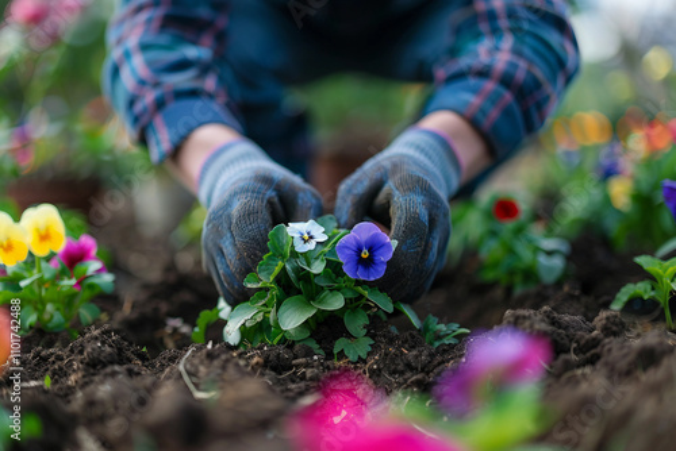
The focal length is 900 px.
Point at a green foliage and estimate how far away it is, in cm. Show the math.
Pixel: (302, 297)
Edge pixels: (202, 313), (404, 305)
Size in the image = sqrt((404 - 202)^2 + (313 - 305)^2) = 202 px
Physical size: about 15.9 cm
Depth = focal length * physical size / size in the image = 900 * 15.9 / 202 = 70.8 cm
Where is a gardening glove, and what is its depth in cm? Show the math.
Pixel: (406, 205)
Edge pixels: (404, 301), (408, 128)
Size in the image = sqrt((408 - 404)^2 + (301 - 128)^2) = 173 px
Physical size: about 14.8 cm
Depth = focal length * physical size / size in the image = 900 * 14.8 / 173 = 77.0 cm
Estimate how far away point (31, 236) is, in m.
0.77
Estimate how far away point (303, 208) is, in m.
0.79
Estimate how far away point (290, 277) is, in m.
0.71
